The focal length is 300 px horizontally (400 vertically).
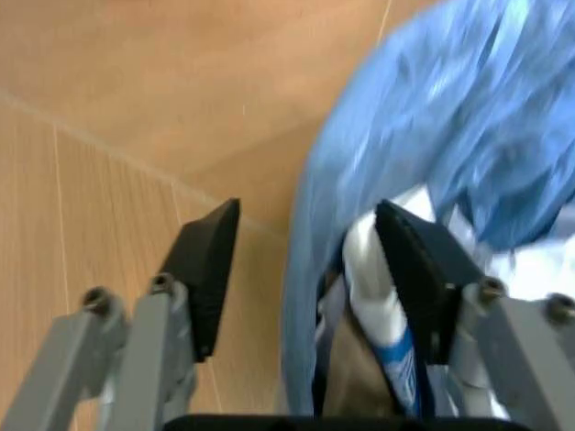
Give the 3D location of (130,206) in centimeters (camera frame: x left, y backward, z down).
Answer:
(20.1, -37.8, -0.8)

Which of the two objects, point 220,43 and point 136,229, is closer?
point 136,229

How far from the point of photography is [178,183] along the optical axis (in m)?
0.387

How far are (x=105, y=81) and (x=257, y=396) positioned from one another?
1.317ft

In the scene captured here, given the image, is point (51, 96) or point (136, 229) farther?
point (51, 96)

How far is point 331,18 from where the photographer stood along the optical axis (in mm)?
483

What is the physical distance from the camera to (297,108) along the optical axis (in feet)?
1.394

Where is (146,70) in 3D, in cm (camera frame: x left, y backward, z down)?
(21.3, -44.6, -16.5)

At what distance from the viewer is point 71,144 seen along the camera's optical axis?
1.334ft

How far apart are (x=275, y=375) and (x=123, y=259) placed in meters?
0.210

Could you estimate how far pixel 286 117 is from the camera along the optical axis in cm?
41.9

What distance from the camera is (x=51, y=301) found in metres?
0.340

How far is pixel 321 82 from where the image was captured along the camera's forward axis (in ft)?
1.445

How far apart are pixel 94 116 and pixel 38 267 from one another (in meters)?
0.170

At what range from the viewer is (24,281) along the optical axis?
0.347 meters

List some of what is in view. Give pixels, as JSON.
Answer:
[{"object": "blue bag", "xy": [434, 117]}]

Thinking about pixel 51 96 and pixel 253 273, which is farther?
pixel 51 96

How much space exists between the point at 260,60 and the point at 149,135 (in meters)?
0.182
